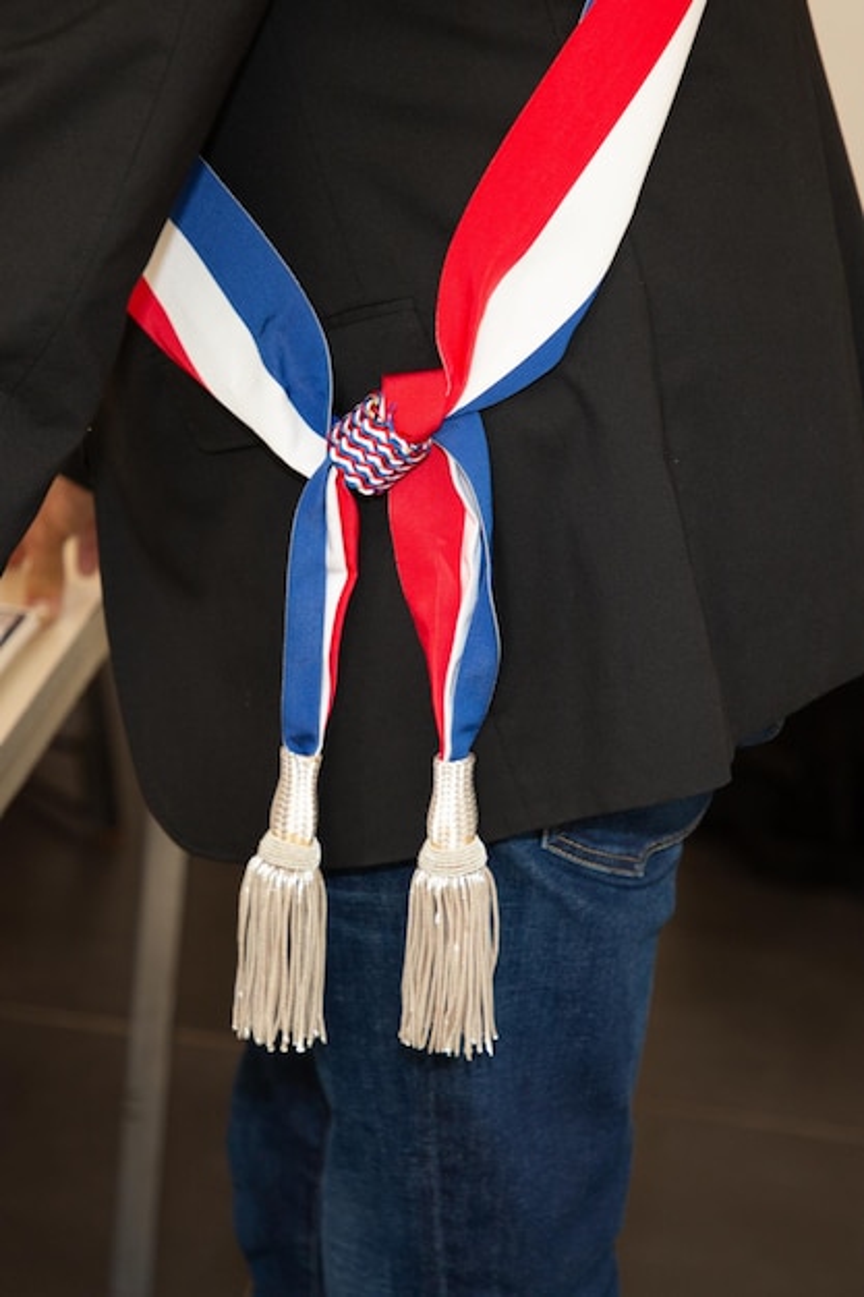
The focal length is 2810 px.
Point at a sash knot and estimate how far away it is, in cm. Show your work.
Pixel: (371, 448)
Opposite edges: (347, 415), (396, 481)
Size in pixels = sqrt((396 - 347)^2 + (481 - 415)^2) = 82 px
Actual size: about 4.5 cm
Depth = focal length * actual size / size in pixels = 2810 * 4.5 / 82 = 154.2 cm
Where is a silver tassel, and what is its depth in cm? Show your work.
Pixel: (284, 920)
Opposite edges: (272, 1049), (295, 753)
Size in pixels = sqrt((295 - 272)^2 + (1049 - 753)^2) = 297 px
Actual size: about 16.7 cm
Depth = focal length * actual size / size in pixels = 2810 * 16.7 / 297 = 158.0 cm
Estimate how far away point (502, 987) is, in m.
1.616
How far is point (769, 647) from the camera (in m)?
1.578
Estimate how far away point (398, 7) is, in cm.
146.0
